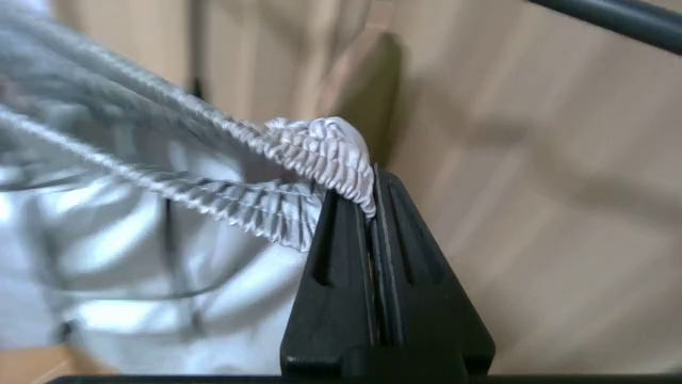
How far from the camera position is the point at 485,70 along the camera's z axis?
470 mm

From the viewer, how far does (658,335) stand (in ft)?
1.905

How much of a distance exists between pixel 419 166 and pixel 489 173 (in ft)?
0.381

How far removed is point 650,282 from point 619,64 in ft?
1.166

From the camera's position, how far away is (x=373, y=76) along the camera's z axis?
55.2cm

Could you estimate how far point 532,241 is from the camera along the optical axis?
1.949 feet

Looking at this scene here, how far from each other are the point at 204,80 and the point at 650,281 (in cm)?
88.8

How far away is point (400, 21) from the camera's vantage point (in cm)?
48.5

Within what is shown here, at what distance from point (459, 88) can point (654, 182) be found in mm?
281

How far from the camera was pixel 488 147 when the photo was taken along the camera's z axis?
21.01 inches

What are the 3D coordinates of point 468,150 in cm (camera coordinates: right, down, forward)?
(20.8, -6.4, 55.3)

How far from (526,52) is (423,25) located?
5.41 inches

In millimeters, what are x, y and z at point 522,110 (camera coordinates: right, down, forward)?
(255, -111, 478)

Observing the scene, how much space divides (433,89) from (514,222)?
26.9 cm

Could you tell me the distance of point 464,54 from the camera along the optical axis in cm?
47.1

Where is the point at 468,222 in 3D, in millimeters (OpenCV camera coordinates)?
(239, 58, 635)

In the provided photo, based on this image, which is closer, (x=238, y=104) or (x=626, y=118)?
(x=626, y=118)

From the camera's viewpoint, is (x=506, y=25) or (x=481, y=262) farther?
(x=481, y=262)

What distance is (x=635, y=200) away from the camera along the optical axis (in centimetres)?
47.5

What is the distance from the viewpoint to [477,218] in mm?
619
